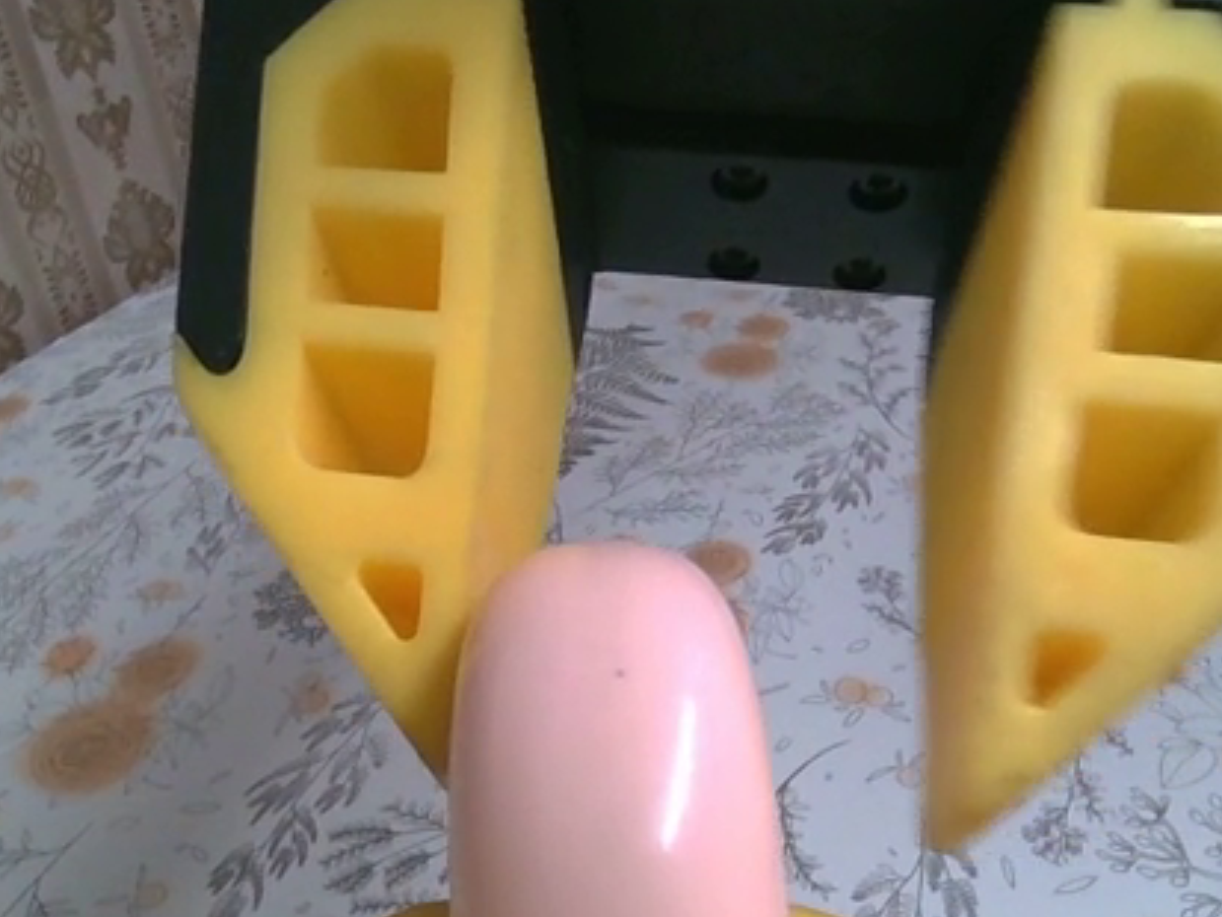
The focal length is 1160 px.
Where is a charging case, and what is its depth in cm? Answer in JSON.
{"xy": [613, 847], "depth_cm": 6.3}
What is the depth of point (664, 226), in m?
0.142
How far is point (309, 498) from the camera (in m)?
0.088
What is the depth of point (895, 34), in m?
0.115
